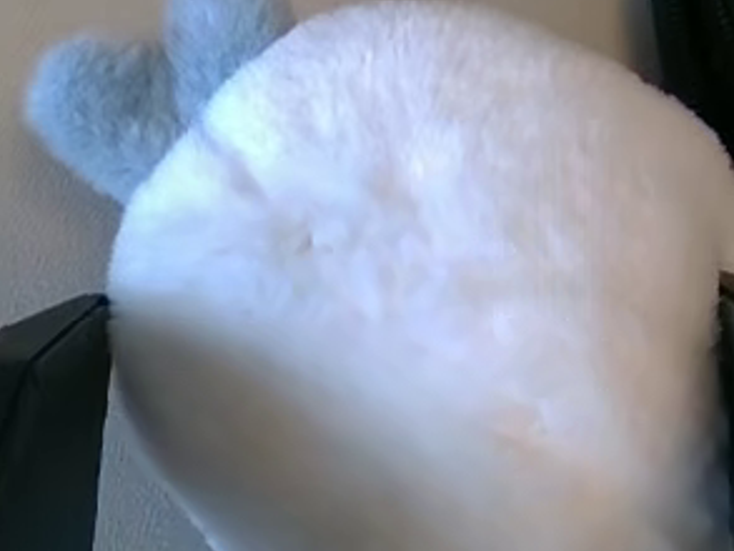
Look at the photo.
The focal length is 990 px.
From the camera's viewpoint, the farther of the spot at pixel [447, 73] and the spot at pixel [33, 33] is the spot at pixel [33, 33].
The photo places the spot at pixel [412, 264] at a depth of 11.3 cm.
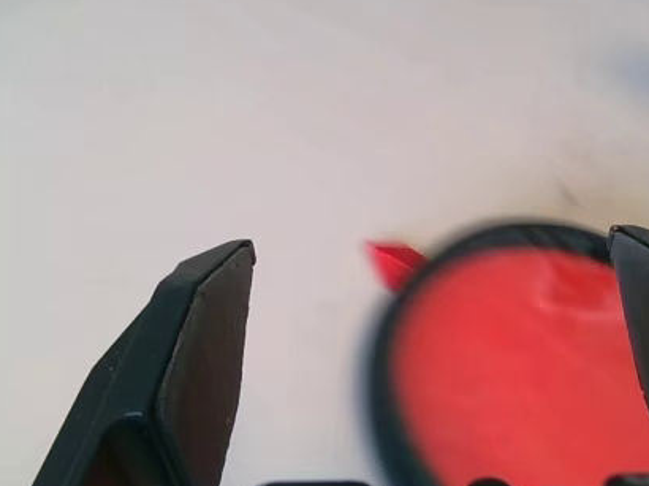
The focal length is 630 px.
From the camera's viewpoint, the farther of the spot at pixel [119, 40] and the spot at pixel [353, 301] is the spot at pixel [119, 40].
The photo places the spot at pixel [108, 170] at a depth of 33.5 cm.
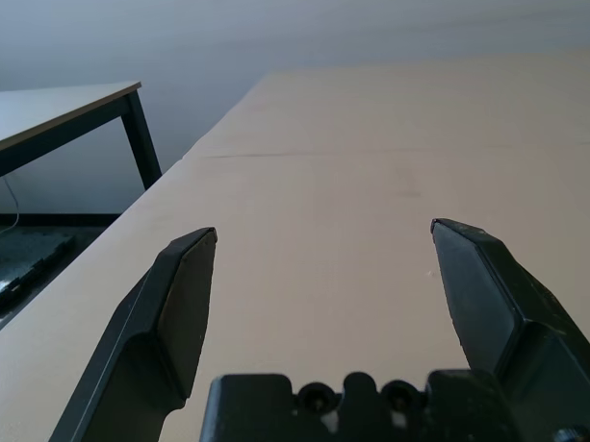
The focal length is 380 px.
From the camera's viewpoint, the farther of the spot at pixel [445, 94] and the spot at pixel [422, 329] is the spot at pixel [445, 94].
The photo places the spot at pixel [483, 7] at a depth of 108.1 cm.
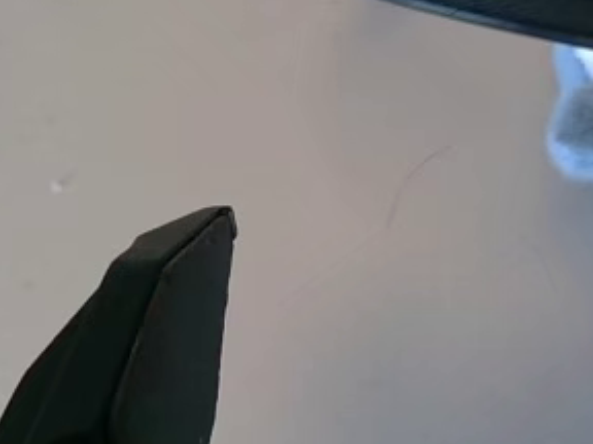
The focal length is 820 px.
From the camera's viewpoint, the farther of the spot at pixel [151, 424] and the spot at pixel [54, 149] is the spot at pixel [54, 149].
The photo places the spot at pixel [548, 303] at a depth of 22.2 cm.
